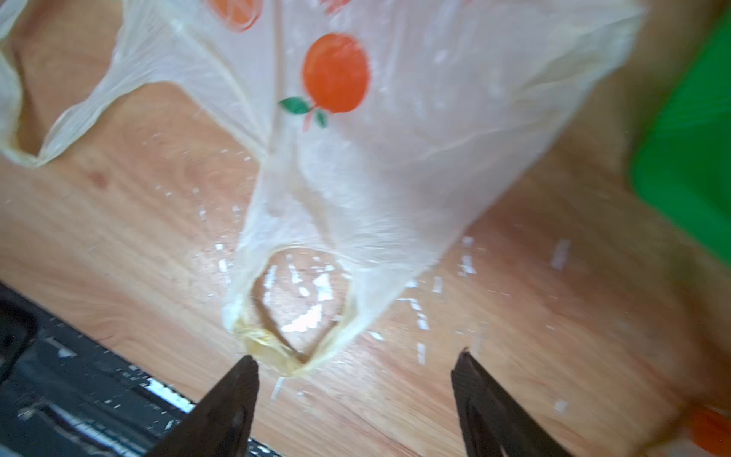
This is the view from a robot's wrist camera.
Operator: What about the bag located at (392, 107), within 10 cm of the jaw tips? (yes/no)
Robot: no
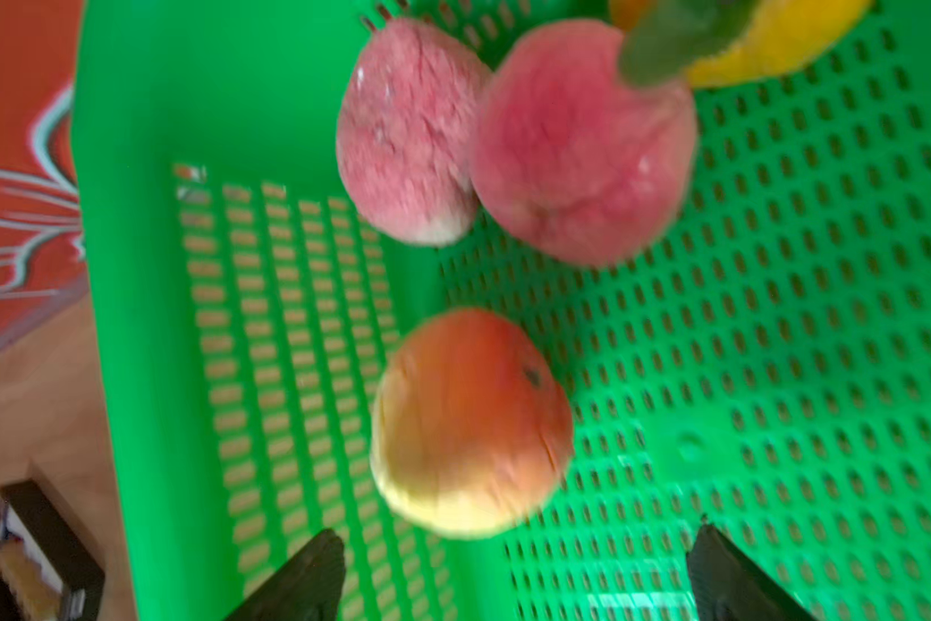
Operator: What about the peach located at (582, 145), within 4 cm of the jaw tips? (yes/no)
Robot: no
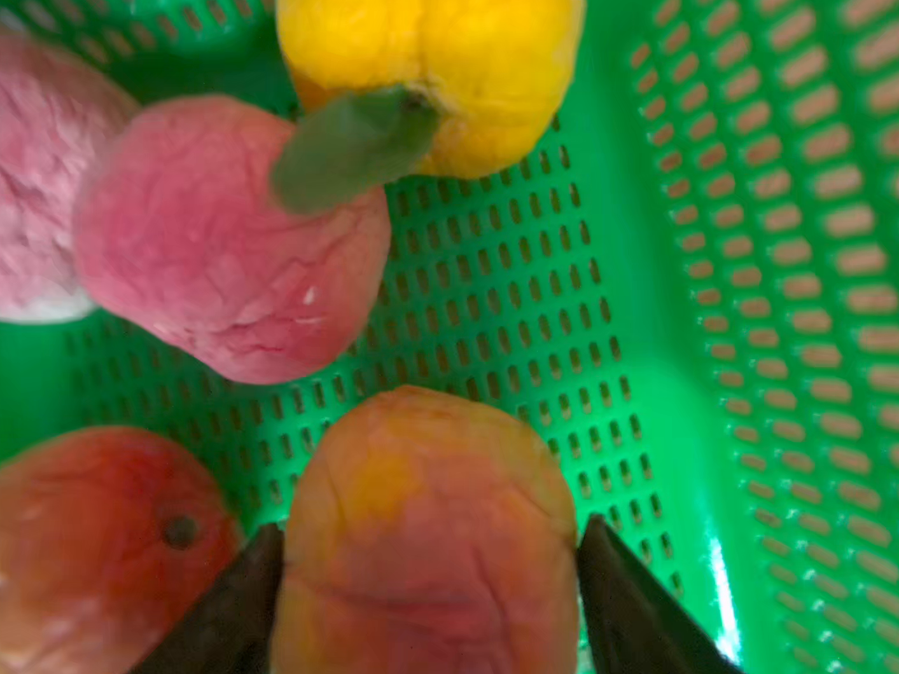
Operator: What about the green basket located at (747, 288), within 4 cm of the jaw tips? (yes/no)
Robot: no
